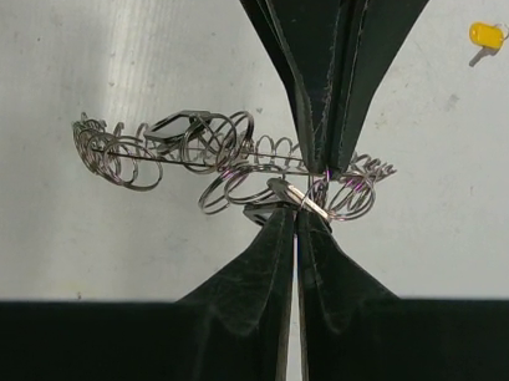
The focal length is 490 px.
(1) Along the direction of approach, how far does the yellow key lie ahead of the tips?
Solution: 14.0 inches
(2) sideways move needed to align with the yellow key?
Solution: right 7.7 inches
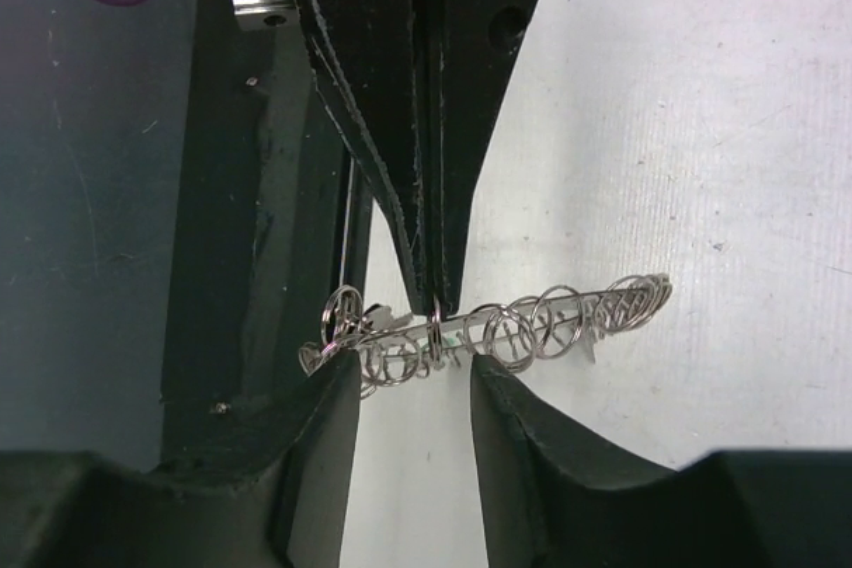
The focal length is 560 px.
(3) Along the direction of approach, how far does the metal plate at pixel <688, 122> lie ahead of the tips?
Solution: 8.5 inches
(4) sideways move needed to align with the metal plate at pixel <688, 122>?
Solution: right 6.4 inches
